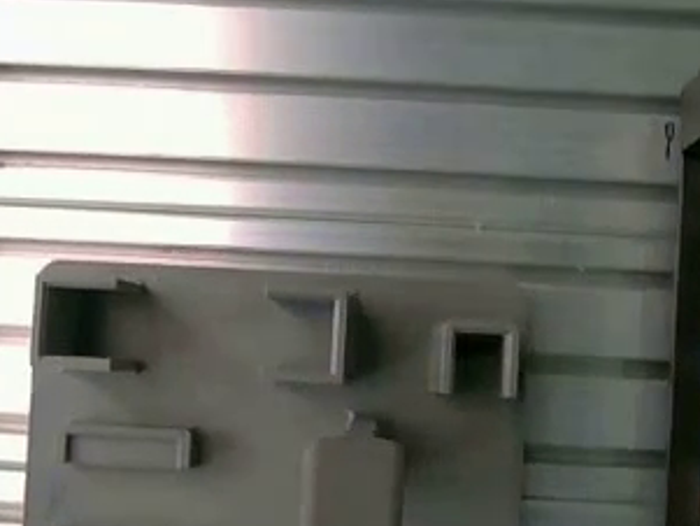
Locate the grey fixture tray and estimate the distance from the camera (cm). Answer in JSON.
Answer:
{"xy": [175, 459], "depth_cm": 39.4}

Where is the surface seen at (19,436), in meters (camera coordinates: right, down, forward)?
(-0.149, 0.078, 0.416)

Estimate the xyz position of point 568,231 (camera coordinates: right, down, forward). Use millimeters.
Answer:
(98, -14, 414)

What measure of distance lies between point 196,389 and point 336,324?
0.260 ft

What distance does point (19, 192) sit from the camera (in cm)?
42.8

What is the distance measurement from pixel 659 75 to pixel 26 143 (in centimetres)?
28.9

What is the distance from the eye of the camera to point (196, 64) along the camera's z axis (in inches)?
16.91

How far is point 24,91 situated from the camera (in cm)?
43.2

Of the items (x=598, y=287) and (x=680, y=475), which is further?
(x=598, y=287)

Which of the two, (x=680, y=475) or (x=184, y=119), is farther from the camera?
(x=184, y=119)

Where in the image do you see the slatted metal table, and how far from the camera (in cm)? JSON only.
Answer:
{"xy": [317, 17], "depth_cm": 42.9}

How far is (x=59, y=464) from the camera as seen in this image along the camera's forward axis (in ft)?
1.33

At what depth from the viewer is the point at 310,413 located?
0.40m

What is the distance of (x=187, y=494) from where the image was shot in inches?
15.81

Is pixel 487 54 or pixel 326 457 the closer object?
pixel 326 457

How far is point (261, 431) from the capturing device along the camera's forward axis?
0.40 m

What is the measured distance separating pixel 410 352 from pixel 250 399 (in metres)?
0.07

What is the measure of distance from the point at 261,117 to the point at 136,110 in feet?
0.19

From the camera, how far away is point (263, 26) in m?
0.43
